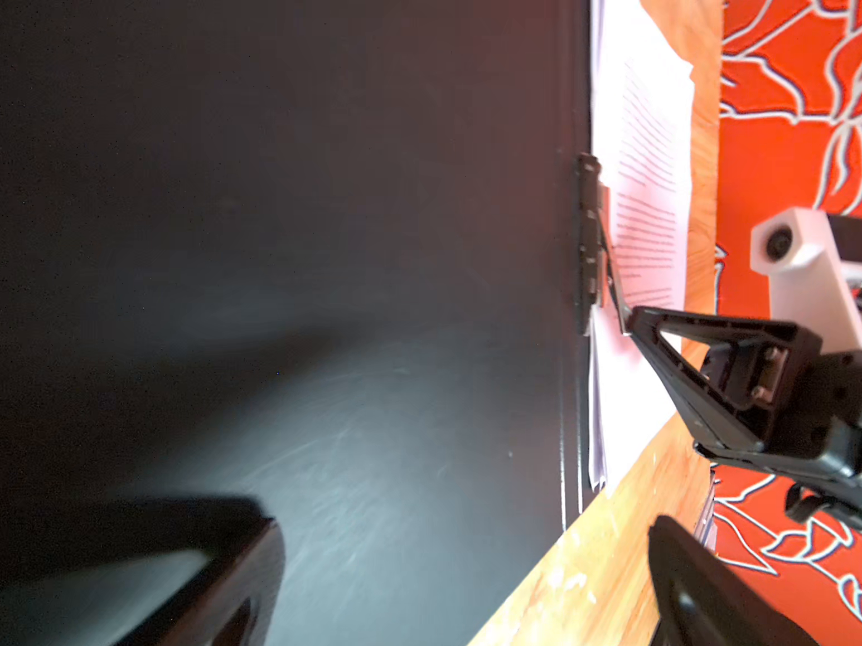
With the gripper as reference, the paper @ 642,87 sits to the right.
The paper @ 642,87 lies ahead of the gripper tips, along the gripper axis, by 10.0 inches.
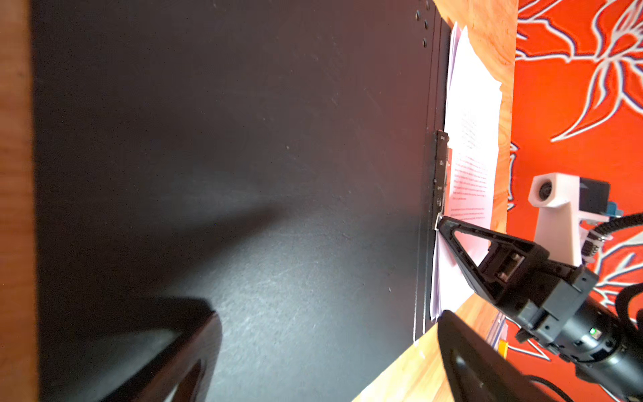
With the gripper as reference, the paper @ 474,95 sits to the right.
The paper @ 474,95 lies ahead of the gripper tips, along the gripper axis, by 10.4 inches.
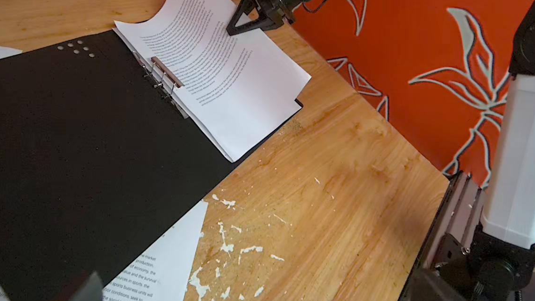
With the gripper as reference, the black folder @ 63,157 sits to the left.
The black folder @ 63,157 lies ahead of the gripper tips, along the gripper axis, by 9.7 inches.
